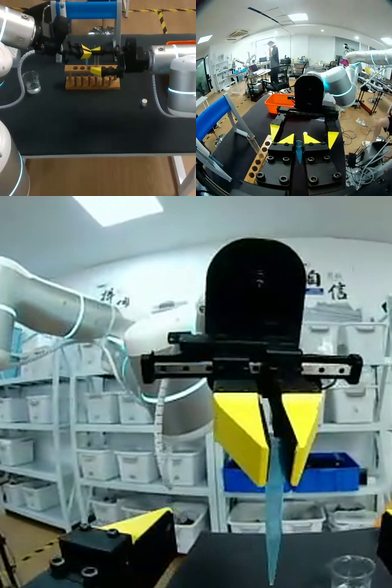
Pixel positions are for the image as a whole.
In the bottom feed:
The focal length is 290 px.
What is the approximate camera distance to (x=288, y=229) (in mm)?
2229

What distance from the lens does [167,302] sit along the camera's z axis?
202.7cm

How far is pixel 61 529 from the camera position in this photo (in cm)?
232.1

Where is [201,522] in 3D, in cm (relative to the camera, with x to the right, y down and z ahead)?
(0.0, 87.6, 183.7)

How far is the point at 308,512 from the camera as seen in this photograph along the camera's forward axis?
71.42 inches

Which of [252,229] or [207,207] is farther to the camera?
[252,229]

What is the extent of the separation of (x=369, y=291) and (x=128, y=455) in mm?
2359

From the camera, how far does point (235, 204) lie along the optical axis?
1.982m

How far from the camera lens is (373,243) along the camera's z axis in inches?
82.23

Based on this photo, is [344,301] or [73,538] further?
[344,301]

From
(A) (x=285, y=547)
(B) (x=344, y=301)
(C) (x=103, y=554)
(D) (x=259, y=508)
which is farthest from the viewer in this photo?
(B) (x=344, y=301)

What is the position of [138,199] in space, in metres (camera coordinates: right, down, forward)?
(-0.556, -1.457, 1.864)

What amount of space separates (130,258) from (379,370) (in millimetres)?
2611

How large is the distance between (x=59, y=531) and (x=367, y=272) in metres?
3.648

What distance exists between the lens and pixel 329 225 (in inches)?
80.31

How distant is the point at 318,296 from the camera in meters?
2.208

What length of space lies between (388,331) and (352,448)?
99.6 centimetres
